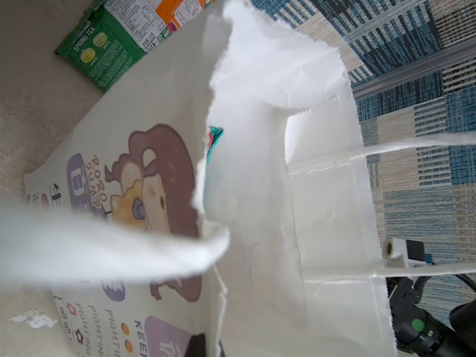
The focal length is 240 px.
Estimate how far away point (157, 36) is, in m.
0.326
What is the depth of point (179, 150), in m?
0.077
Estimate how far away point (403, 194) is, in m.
0.677
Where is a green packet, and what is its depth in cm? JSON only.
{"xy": [98, 47], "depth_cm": 28.9}
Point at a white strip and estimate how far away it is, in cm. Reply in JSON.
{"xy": [347, 156], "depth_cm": 18.6}
